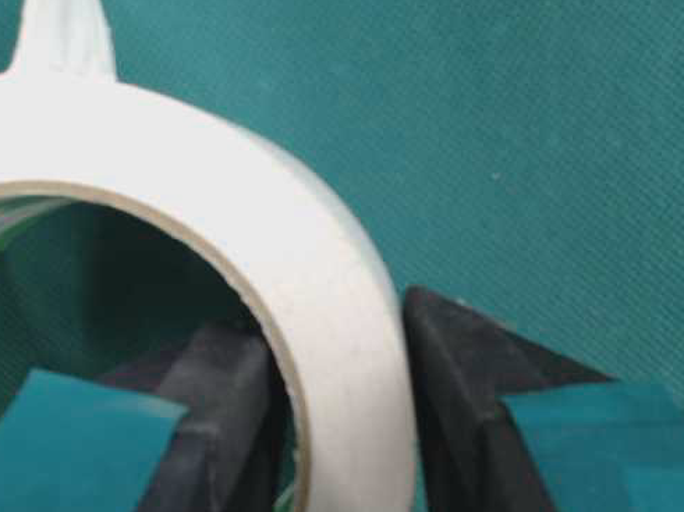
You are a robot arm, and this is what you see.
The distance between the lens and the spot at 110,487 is 68 millimetres.
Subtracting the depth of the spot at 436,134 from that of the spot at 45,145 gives -37 millimetres.
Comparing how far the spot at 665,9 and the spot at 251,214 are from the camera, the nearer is the spot at 251,214.
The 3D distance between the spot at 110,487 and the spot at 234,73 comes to 88 millimetres.
